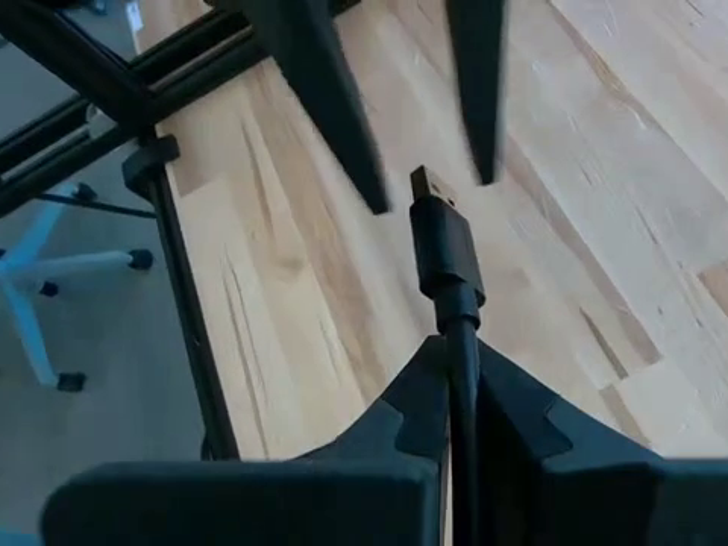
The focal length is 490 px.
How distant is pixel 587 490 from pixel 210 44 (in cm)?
53.8

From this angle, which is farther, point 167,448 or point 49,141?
point 167,448

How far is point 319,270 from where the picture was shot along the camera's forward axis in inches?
14.78

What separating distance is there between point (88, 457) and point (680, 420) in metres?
1.519

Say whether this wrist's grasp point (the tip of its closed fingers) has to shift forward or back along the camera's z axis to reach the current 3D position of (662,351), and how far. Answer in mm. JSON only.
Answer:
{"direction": "forward", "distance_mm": 165}

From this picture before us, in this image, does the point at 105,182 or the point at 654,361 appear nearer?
the point at 654,361

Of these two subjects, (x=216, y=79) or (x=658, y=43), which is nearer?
(x=658, y=43)

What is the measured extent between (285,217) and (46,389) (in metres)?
1.474

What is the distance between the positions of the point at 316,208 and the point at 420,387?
330 mm

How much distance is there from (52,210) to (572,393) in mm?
1830

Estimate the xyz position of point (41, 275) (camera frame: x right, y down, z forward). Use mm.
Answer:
(-949, 7, 1547)

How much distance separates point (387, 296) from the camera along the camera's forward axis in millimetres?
348

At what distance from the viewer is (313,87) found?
10.3 cm

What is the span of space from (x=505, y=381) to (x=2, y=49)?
283.2 centimetres

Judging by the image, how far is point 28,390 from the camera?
5.106ft

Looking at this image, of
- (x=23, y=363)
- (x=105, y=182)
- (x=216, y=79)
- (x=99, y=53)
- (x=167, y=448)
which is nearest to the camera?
(x=99, y=53)

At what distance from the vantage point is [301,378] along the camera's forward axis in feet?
1.152

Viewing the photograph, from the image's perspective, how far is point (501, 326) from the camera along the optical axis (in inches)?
12.29

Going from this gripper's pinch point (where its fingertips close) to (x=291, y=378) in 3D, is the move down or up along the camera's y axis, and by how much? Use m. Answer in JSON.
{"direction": "down", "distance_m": 0.056}

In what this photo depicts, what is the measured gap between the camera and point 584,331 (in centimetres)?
29.3

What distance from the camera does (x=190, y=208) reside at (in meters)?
0.444

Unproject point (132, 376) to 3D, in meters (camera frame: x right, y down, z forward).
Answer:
(-0.638, 0.289, 1.432)

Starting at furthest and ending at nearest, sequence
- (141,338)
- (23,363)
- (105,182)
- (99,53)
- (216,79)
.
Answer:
(105,182) → (23,363) → (141,338) → (216,79) → (99,53)

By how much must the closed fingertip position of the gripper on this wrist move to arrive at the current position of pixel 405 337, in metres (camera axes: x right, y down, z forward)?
(0.008, 0.025, 0.226)

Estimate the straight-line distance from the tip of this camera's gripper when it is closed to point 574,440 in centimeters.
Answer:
4.8

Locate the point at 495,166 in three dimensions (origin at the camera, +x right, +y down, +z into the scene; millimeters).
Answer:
(28, -23, 104)

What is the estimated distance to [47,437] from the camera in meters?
1.470
